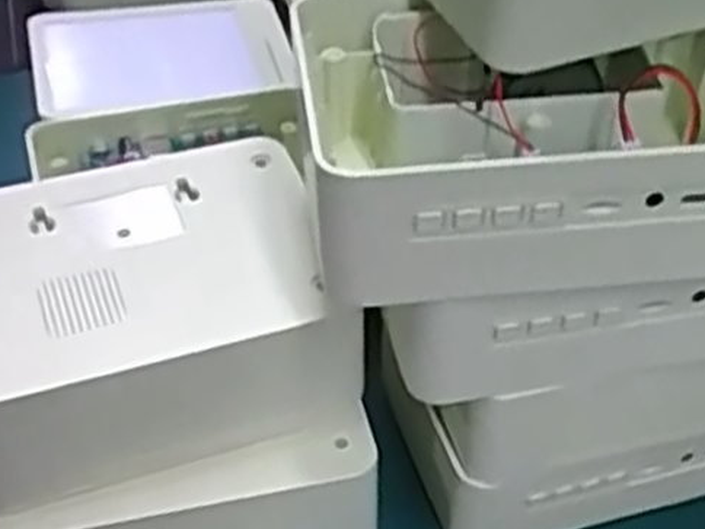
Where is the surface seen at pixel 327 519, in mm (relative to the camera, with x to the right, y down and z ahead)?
(-9, 93, 401)

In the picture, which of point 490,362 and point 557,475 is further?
point 557,475

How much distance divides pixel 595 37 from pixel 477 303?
0.089 metres

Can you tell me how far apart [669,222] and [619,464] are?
129 mm

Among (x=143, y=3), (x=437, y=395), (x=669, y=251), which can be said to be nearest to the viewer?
(x=669, y=251)

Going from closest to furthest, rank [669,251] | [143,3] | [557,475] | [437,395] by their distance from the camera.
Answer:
[669,251] < [437,395] < [557,475] < [143,3]

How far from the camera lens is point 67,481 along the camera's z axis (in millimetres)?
372

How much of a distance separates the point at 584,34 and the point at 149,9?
37.7cm

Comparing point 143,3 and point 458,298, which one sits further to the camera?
point 143,3

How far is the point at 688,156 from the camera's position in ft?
0.992

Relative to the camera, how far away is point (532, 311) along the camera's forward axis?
33.7cm

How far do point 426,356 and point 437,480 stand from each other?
81 millimetres

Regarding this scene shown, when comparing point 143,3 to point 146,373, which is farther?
point 143,3

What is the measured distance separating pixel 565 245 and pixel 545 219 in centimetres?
1.4

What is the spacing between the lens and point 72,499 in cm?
37.3

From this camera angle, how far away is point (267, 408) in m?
0.381

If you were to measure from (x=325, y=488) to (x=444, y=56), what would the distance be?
0.155 m

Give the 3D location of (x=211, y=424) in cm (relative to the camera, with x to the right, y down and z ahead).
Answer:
(-4.8, 5.5, 37.8)

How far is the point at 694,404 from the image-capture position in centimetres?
39.5

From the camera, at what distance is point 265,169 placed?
0.423m

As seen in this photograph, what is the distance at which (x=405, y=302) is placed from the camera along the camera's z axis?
32.8cm

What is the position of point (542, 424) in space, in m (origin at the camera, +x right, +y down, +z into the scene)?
(0.065, 0.055, 0.377)

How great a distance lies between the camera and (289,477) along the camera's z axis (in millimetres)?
383
